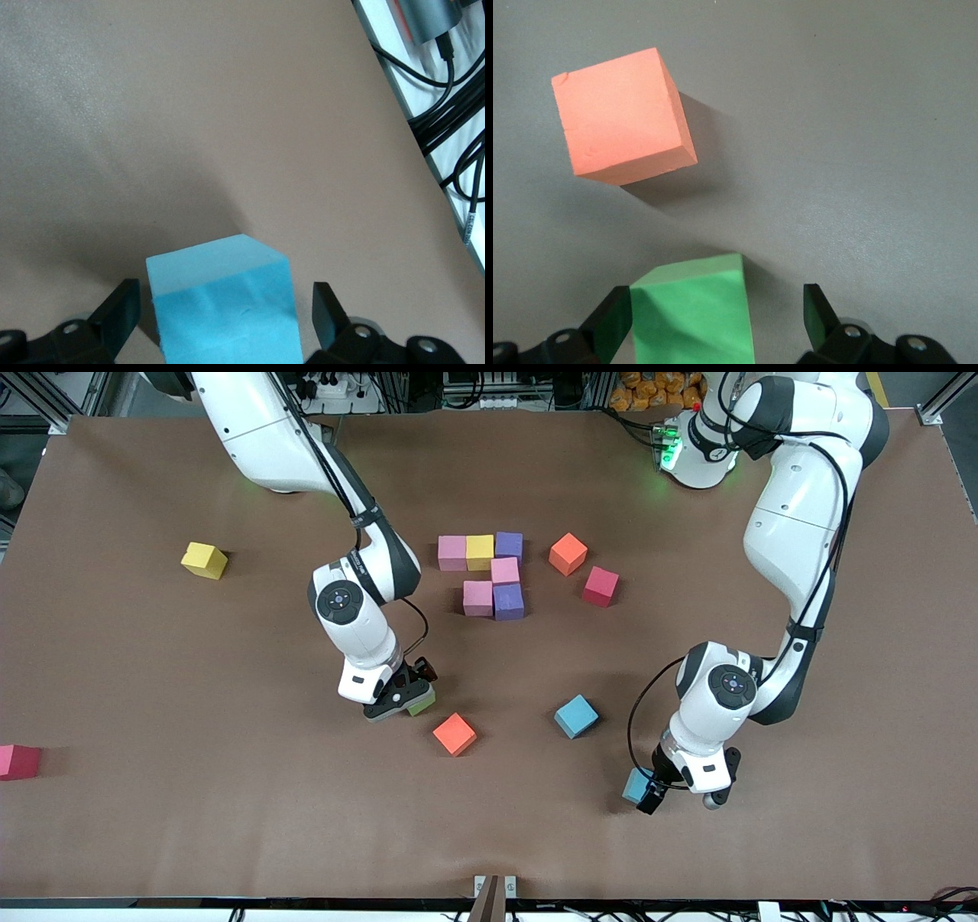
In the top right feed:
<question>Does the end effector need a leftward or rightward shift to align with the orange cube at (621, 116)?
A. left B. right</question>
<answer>A</answer>
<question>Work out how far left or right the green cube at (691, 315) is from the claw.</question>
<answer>1.2 cm left</answer>
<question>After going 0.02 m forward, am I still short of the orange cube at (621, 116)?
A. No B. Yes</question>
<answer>A</answer>
